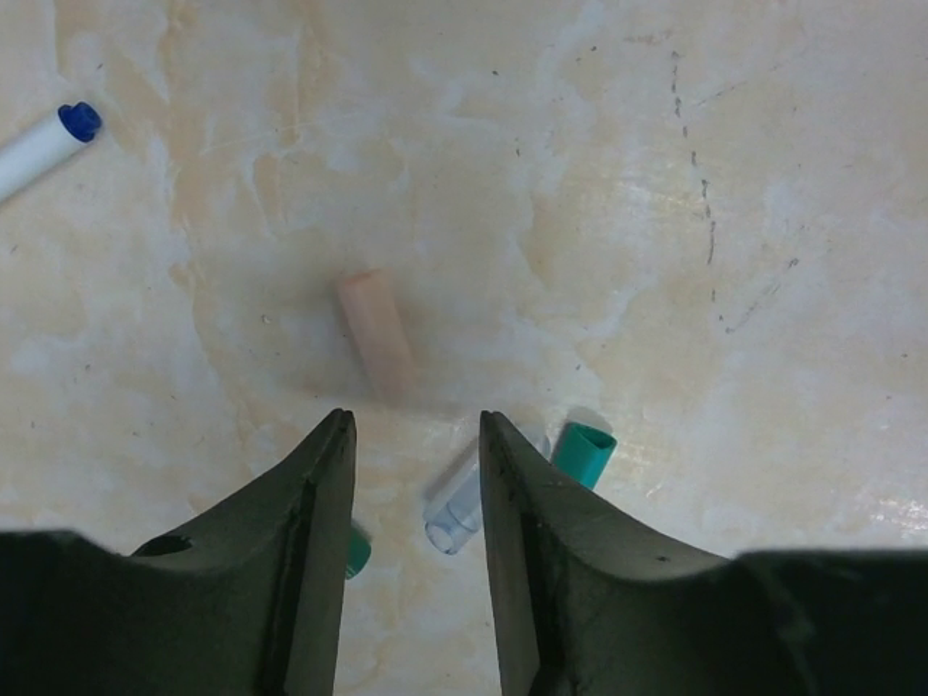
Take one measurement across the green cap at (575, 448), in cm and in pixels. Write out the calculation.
Physical size ≈ 1.3 cm
Endpoints: (558, 440), (605, 464)
Size in the image = sqrt((605 - 558)^2 + (464 - 440)^2) = 53 px
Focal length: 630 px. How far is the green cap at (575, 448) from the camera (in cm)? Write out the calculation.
Depth = focal length * physical size / size in the image = 630 * 1.3 / 53 = 15.5 cm
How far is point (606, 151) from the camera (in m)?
0.15
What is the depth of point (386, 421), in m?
0.18
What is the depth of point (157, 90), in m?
0.15
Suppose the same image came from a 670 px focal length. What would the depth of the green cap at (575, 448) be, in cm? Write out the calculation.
Depth = focal length * physical size / size in the image = 670 * 1.3 / 53 = 16.4 cm
